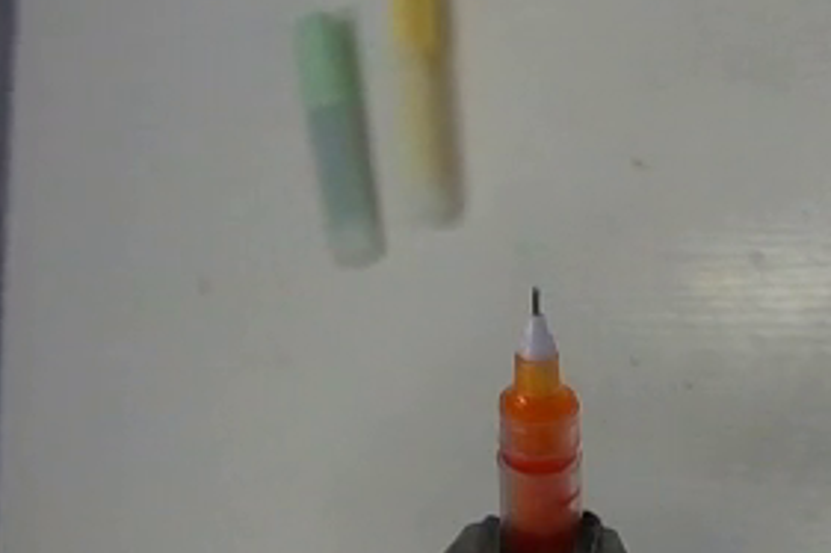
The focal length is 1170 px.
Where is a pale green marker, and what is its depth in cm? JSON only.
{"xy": [338, 131], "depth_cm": 53.3}
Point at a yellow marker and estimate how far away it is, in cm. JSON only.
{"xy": [418, 45], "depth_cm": 49.8}
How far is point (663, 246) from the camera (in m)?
0.435
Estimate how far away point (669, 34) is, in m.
0.434
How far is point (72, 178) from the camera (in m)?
0.694
